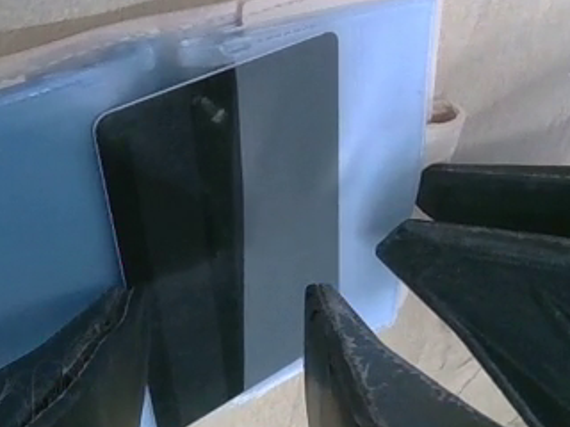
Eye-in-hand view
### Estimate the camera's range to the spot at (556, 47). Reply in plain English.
Close to 8.9 in.

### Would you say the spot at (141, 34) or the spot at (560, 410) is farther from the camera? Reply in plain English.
The spot at (560, 410).

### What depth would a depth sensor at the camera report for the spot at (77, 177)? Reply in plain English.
Around 5.4 in.

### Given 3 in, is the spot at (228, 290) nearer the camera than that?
no

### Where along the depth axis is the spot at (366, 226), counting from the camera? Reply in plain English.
About 7.5 in.

